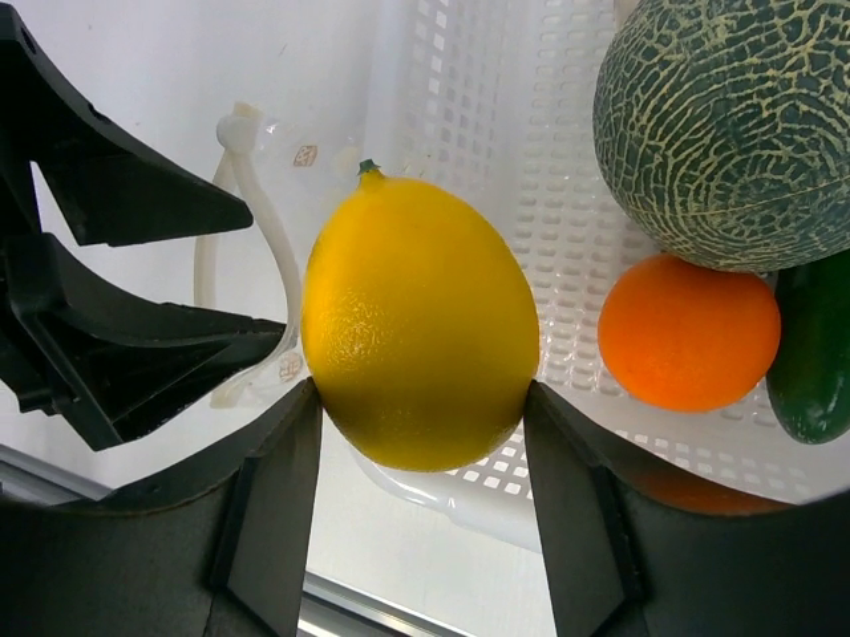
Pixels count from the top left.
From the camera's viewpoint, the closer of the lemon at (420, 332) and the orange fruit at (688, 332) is the lemon.
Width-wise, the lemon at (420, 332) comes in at 6 cm.
